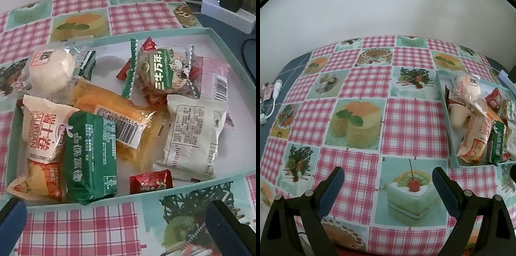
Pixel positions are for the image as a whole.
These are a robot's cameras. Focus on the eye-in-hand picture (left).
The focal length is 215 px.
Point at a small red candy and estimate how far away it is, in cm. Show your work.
Location: (150, 182)
Edge pixels: (129, 185), (172, 178)
Apparent span = √((172 − 129)² + (185 − 178)²) = 44 px
True span ≈ 4.0 cm
Depth = focal length × true span / apparent span = 215 × 4.0 / 44 = 19.5 cm
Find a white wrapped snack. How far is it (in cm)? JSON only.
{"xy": [194, 135], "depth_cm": 19.8}
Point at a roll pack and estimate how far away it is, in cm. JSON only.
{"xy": [44, 142], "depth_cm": 17.9}
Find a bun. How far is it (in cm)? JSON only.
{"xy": [51, 71], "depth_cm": 21.6}
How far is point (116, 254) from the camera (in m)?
0.176
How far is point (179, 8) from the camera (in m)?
0.378
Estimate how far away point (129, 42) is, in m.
0.307
